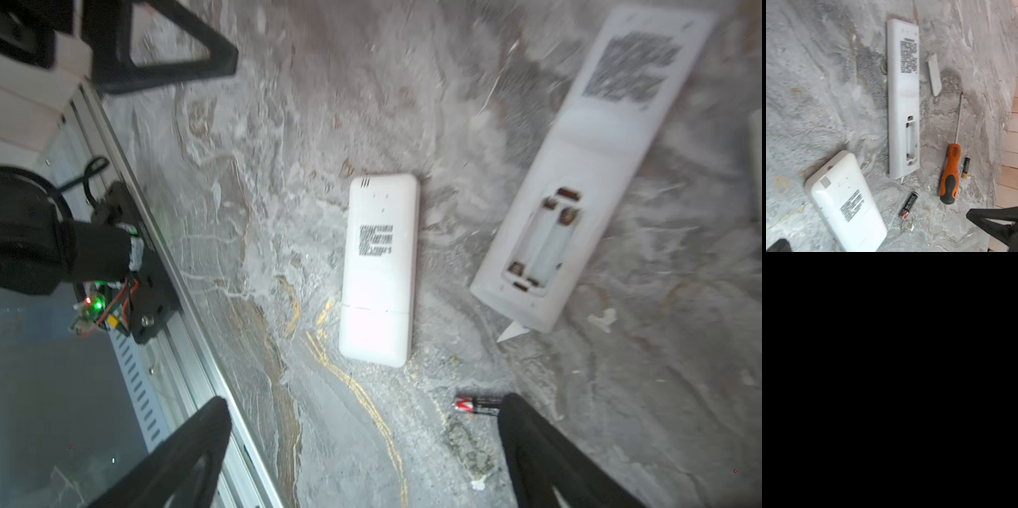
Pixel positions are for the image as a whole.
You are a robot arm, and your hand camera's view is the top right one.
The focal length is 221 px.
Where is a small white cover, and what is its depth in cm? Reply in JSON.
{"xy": [935, 75], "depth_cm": 34.2}
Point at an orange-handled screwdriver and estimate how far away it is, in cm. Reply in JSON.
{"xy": [949, 173], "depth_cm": 39.8}
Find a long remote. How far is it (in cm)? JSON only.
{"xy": [902, 97], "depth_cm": 26.9}
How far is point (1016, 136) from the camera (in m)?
0.800
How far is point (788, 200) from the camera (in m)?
0.194
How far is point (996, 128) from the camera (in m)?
0.643
